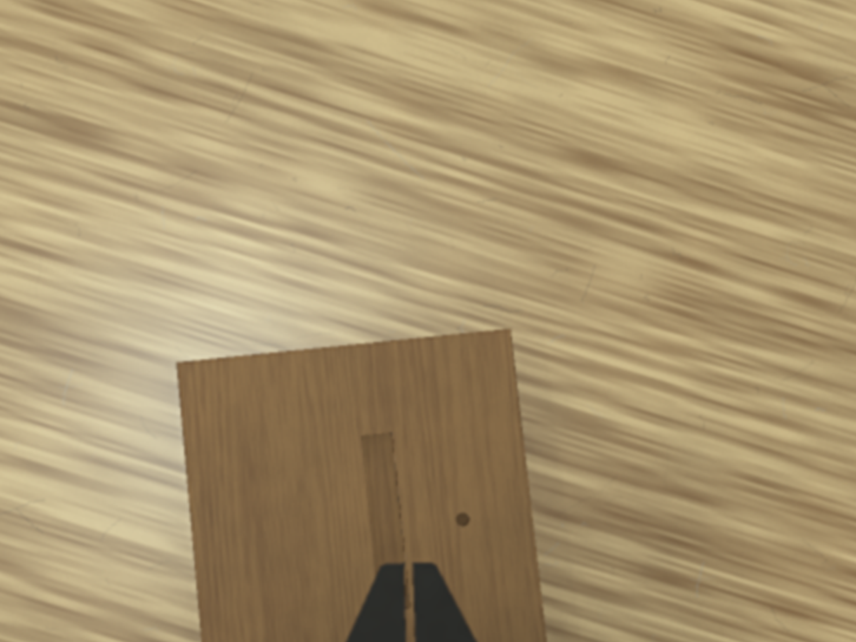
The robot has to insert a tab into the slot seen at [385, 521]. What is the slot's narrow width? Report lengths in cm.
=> 0.9
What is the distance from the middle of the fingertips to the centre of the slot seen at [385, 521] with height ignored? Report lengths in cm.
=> 1.1
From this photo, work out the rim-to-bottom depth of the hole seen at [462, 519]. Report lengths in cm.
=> 0.4
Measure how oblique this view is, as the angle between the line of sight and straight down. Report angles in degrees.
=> 9
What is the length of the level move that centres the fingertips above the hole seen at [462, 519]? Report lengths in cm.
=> 3.2
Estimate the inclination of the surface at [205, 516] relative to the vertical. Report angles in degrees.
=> 90
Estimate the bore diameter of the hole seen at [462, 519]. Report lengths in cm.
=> 0.4
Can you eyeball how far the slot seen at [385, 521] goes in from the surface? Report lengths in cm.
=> 0.3
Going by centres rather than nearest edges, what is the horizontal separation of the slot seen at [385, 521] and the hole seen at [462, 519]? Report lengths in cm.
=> 2.3
